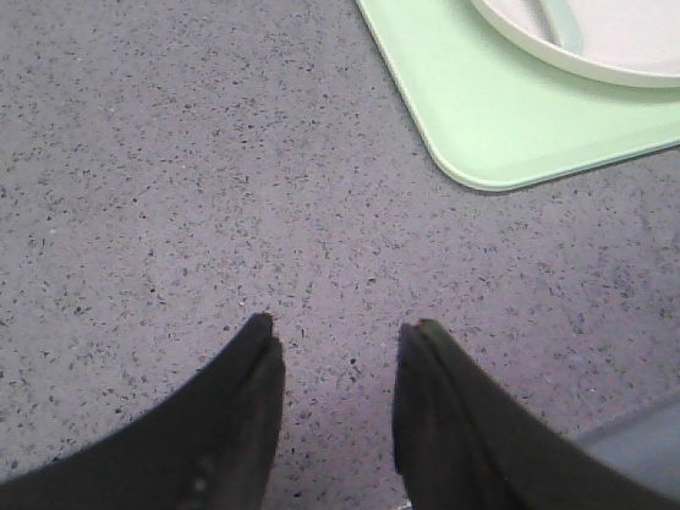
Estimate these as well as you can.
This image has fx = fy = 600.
The spot at [656, 217] from the spot at [235, 93], distance? Answer in centimeters. Tell me briefly. -> Looks like 24.2cm.
The spot at [542, 51] from the spot at [536, 338], distance? Answer in centimeters. Tell me briefly. -> Looks like 17.1cm.
The spot at [268, 54] from the spot at [625, 141], distance? Answer in centimeters. Tell me briefly. -> Looks like 21.5cm.
Estimate the distance between the camera and the spot at [625, 141]. Answer in centimeters. Tell me briefly. -> Maybe 33.9cm.
